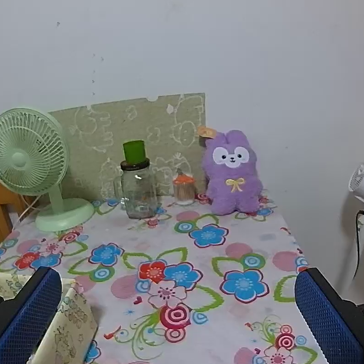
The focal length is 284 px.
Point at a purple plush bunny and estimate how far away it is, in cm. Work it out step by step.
Pixel: (233, 174)
Edge pixels: (204, 173), (255, 167)
Size in the image = √((255 - 204)² + (173 - 167)²) = 51 px
Physical size ≈ 13.0 cm
Distance from the camera = focal length × physical size / size in the image = 284 × 13.0 / 51 = 72.4 cm
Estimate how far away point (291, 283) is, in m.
0.421
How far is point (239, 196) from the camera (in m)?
0.653
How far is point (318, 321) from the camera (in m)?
0.083
